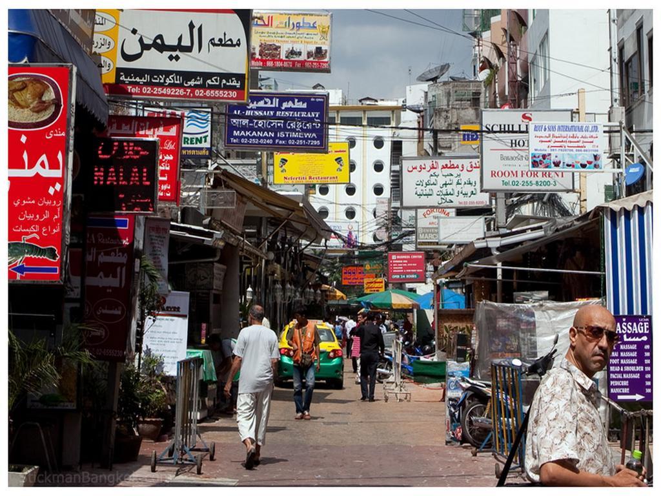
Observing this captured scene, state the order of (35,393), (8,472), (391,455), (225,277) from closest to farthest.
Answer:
(8,472) → (35,393) → (391,455) → (225,277)

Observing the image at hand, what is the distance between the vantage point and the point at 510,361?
11.0 meters

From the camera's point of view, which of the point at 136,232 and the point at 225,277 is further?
the point at 225,277

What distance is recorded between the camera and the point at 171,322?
12.9 meters

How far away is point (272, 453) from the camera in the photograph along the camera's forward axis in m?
11.1

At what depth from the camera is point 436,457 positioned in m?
11.0

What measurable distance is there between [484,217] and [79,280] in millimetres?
20019

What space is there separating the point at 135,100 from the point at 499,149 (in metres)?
9.27

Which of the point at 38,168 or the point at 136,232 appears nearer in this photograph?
the point at 38,168

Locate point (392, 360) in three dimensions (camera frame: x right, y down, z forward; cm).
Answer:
(167, 305, 2384)

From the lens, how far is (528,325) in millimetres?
13383

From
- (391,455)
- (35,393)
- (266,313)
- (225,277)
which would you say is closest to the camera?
(35,393)

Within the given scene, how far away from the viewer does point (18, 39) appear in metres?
7.34

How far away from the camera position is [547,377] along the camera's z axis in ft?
12.9

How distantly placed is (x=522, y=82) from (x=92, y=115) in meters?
30.4

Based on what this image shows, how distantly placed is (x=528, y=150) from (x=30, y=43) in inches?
483

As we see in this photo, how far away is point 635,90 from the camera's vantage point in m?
21.5

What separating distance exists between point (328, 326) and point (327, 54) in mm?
7081

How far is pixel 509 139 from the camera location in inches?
755

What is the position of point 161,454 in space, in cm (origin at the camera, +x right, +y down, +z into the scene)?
(-185, 226, 966)

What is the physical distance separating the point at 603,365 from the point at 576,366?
0.47 ft

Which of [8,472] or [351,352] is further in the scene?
[351,352]

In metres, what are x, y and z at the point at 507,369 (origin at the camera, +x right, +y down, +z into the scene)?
(1.94, 1.33, 9.66)
